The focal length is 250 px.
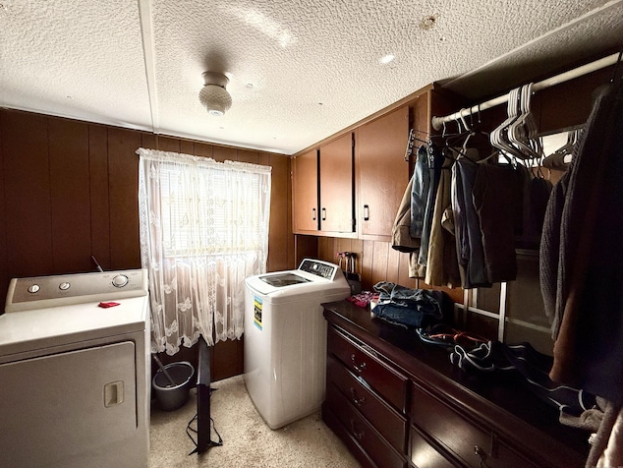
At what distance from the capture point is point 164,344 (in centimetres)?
206

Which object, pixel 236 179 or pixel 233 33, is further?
pixel 236 179

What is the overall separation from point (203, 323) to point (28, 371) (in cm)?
114

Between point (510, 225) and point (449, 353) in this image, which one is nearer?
point (510, 225)

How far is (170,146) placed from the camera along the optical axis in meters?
2.09

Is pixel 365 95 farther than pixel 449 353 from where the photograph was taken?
Yes

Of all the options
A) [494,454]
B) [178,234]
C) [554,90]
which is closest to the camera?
[494,454]

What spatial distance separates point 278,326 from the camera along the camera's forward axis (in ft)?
5.73

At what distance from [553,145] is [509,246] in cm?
59

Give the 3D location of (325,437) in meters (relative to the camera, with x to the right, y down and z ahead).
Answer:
(0.10, 1.44, 1.75)

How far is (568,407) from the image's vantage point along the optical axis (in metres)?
0.76

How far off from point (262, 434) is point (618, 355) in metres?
2.00

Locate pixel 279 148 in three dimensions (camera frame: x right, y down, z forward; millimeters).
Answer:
(-318, -835, 2430)

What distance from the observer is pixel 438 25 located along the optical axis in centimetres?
89

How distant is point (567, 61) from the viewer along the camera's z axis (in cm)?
108

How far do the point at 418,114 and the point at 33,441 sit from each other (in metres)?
2.46

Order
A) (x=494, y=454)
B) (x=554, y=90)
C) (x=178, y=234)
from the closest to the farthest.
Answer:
(x=494, y=454) < (x=554, y=90) < (x=178, y=234)

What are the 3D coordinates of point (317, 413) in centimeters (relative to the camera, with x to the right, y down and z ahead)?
(5, 143, 196)

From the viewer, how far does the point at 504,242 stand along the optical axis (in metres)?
0.94

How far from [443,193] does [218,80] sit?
3.91ft

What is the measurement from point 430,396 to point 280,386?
43.6 inches

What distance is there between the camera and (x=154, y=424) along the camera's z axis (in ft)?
6.06

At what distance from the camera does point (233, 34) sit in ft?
3.09
